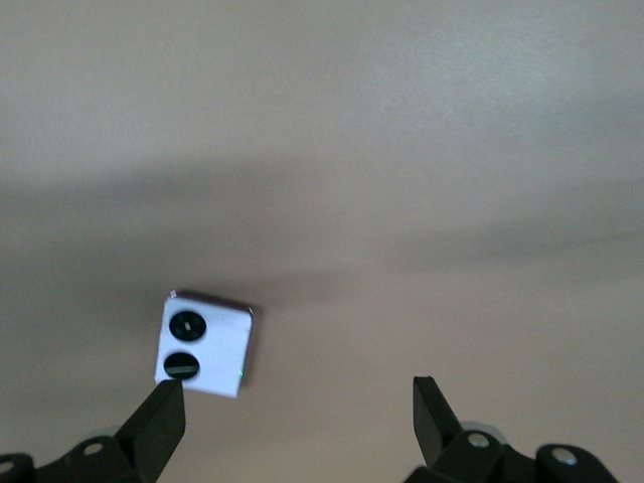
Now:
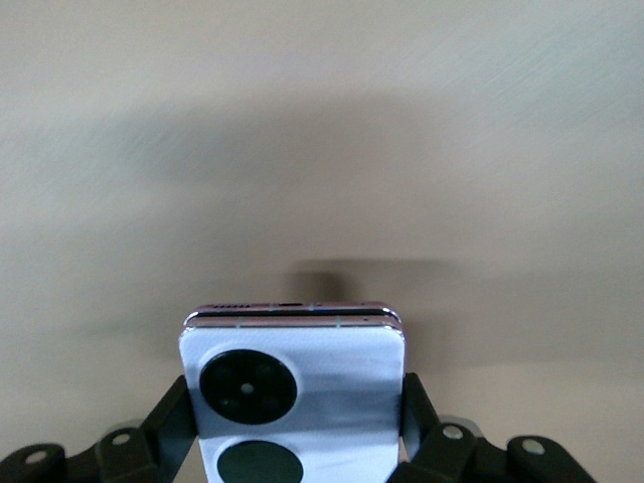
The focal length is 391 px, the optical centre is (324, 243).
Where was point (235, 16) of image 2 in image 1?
[295, 22]
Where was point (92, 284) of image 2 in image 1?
[193, 177]
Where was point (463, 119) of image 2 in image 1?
[409, 78]
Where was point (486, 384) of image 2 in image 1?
[426, 229]
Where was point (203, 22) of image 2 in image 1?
[277, 24]
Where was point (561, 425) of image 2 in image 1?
[467, 252]
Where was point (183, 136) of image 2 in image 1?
[261, 84]
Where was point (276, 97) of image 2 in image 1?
[314, 64]
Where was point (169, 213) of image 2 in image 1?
[248, 130]
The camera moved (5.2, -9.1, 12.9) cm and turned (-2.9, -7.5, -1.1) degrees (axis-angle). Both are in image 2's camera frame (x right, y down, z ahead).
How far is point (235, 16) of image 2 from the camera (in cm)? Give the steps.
In image 1: (295, 22)
Lens distortion: small
With the camera's turn undone = (295, 22) rotated by (2.9, 7.5, 1.1) degrees = (351, -5)
Disparity in x = 351 - 235 = 116 px
Pixels from centre = 351 - 324 = 27 px
Depth = (focal length * move right - pixels from centre * move ahead) / disparity = (391 * 5.2 - 27 * 12.9) / 116 = (2033.2 - 348.3) / 116 = 1684.9 / 116 = 14.5 cm
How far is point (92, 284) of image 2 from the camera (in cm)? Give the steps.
In image 1: (193, 177)
Lens distortion: small
With the camera's turn undone = (193, 177) rotated by (2.9, 7.5, 1.1) degrees = (248, 157)
Disparity in x = 248 - 92 = 156 px
Pixels from centre = 248 - 324 = -76 px
Depth = (focal length * move right - pixels from centre * move ahead) / disparity = (391 * 5.2 - (-76) * 12.9) / 156 = (2033.2 - (-980.4)) / 156 = 3013.6 / 156 = 19.3 cm
